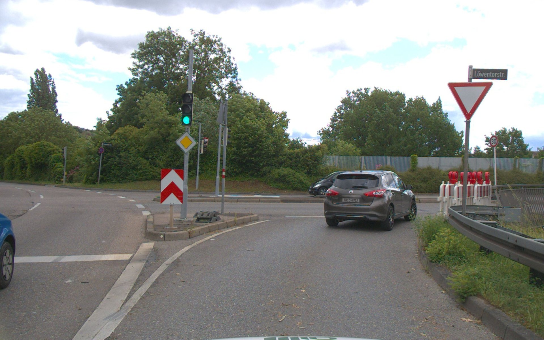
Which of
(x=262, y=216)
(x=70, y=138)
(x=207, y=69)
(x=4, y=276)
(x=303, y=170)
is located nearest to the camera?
(x=4, y=276)

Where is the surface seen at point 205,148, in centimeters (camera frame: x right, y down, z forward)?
(-477, -123, 3086)

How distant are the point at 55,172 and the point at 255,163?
22.7 meters

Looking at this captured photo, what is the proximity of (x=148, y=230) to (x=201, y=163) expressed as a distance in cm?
2281

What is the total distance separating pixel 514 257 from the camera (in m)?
5.55

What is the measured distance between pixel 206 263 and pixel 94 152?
93.1ft

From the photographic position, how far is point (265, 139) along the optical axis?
104 ft

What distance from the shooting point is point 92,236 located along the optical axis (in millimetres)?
10038

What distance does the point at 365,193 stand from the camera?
11423mm

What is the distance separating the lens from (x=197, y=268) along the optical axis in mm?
7057

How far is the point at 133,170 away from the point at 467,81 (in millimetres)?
27356

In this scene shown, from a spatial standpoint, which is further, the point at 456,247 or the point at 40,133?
the point at 40,133

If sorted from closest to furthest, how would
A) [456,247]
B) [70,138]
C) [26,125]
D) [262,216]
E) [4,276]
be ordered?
[4,276], [456,247], [262,216], [26,125], [70,138]

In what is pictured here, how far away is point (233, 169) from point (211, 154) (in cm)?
194

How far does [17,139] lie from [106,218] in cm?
5440

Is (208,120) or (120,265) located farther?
(208,120)

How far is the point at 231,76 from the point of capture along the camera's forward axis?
140 feet

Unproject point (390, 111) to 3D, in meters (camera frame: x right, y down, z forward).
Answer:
(13.38, -6.22, 53.87)

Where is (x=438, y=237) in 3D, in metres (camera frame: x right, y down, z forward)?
(2.95, 1.23, 8.33)

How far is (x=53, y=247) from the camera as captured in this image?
874 centimetres

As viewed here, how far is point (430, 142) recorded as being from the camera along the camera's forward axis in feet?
179

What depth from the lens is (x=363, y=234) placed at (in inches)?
438

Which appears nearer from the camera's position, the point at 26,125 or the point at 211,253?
the point at 211,253
